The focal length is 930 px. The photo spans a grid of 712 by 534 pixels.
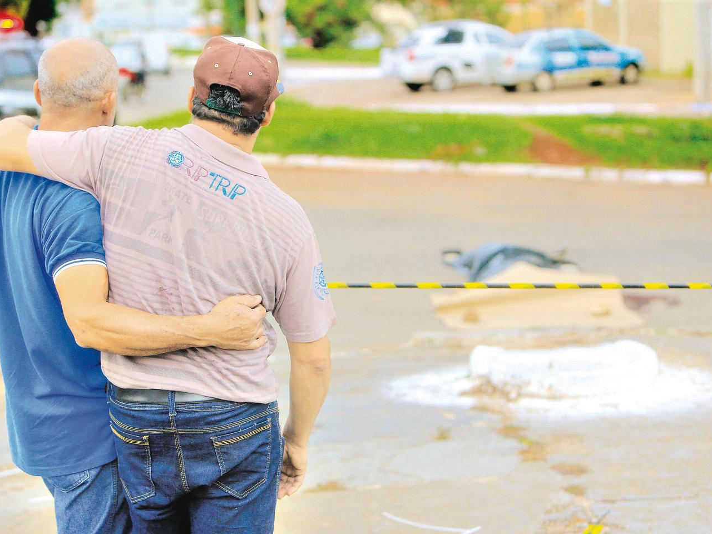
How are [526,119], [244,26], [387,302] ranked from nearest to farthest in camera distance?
[387,302] < [526,119] < [244,26]

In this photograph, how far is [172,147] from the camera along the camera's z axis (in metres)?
2.19

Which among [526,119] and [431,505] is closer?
[431,505]

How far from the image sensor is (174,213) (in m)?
2.17

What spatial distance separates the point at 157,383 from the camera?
221 centimetres

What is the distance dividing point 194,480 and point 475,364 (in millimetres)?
3167

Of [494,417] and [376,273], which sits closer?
[494,417]

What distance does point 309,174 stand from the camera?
13.5m

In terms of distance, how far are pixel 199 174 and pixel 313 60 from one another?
1562 inches

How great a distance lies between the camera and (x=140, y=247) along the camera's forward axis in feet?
7.16

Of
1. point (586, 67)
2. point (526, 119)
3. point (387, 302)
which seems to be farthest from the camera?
point (586, 67)

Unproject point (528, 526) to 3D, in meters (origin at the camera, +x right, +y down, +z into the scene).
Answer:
(0.68, 1.03, 3.67)

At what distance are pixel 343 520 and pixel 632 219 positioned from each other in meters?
7.48

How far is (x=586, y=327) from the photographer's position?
21.0 ft

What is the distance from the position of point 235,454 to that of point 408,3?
152ft

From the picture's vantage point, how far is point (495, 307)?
22.1 feet

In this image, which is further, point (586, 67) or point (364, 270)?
point (586, 67)

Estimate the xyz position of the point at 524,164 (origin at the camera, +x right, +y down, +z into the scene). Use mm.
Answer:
(2460, -1495, 13537)

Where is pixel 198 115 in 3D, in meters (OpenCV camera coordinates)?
(-0.39, -0.37, 2.26)

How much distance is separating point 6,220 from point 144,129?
0.41 metres

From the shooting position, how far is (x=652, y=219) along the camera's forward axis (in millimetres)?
10359

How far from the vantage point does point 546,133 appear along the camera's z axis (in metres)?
14.8

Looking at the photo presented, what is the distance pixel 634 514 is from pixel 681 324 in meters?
3.12
